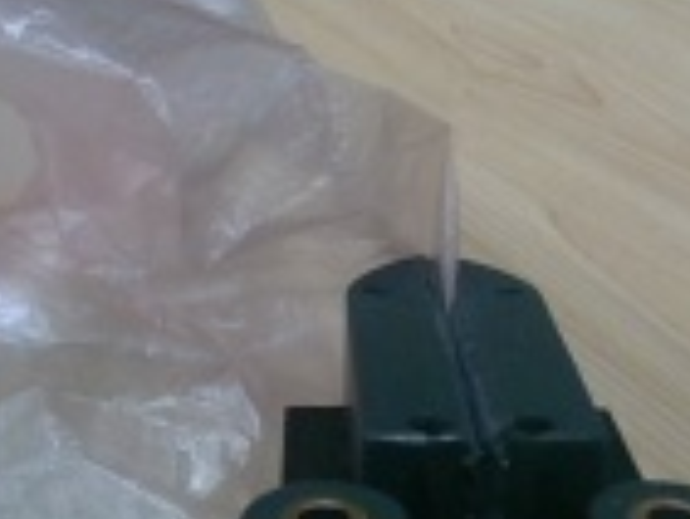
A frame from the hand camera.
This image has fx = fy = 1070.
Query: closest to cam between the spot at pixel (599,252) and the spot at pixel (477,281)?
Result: the spot at pixel (477,281)
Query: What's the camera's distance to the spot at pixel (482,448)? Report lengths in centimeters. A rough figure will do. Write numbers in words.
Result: eight centimetres
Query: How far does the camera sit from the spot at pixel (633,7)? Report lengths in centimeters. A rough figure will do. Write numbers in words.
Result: thirty-eight centimetres
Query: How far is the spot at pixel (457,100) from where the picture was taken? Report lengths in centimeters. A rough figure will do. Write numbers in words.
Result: thirty-five centimetres
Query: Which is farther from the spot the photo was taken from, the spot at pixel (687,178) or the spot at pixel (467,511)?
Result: the spot at pixel (687,178)
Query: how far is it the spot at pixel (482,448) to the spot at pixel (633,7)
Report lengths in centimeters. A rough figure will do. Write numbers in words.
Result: thirty-three centimetres
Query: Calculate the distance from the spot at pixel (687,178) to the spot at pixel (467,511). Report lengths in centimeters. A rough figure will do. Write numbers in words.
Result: twenty-six centimetres
